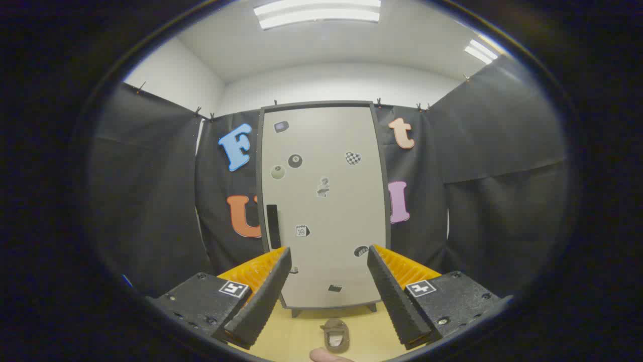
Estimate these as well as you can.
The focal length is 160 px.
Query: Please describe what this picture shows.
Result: A gripper with two orange-lined jaws faces a tall pale cabinet decorated with stickers, with dark curtains bearing large colourful letters on either side and a shoe on the floor in front.
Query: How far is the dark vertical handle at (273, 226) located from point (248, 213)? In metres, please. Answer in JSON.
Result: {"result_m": 0.640}
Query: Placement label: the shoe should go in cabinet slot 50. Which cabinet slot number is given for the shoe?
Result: Slot 50
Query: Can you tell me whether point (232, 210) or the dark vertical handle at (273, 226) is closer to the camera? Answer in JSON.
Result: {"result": "dark vertical handle at (273, 226)"}
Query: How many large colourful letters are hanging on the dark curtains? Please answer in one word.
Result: Four
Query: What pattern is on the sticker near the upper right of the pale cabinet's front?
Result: The sticker has a black and white checkered pattern.
